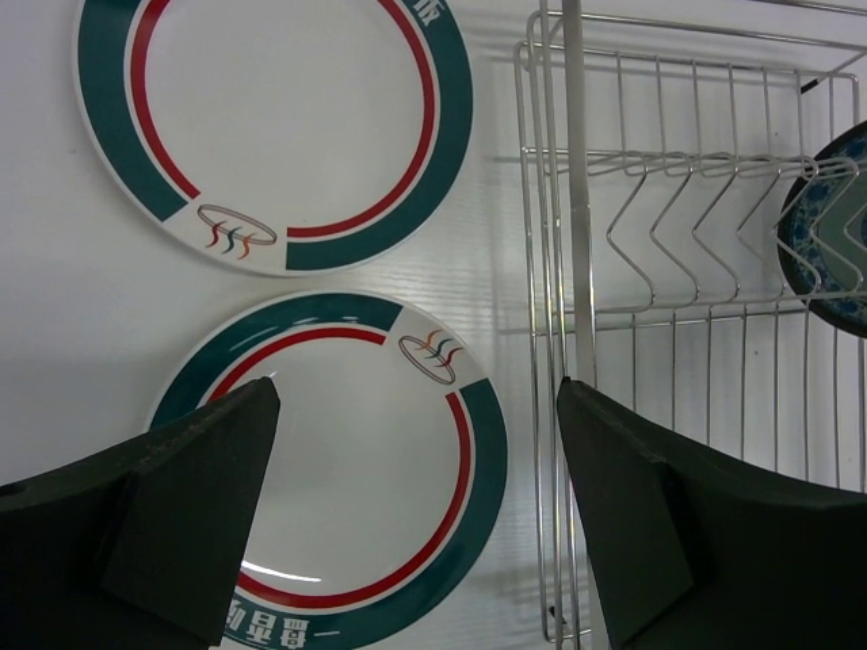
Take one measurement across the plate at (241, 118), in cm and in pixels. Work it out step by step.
True size ~ 19.2 cm
Edge pixels: (92, 137), (468, 137)
Size in pixels = 468 - 92 = 376 px
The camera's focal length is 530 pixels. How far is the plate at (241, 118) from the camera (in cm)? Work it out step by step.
Depth = focal length * true size / size in pixels = 530 * 19.2 / 376 = 27.1 cm
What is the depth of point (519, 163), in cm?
33.5
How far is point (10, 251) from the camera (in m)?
0.256
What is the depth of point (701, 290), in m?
0.378
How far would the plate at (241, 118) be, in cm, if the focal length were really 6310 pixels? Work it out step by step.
Depth = focal length * true size / size in pixels = 6310 * 19.2 / 376 = 322.2 cm
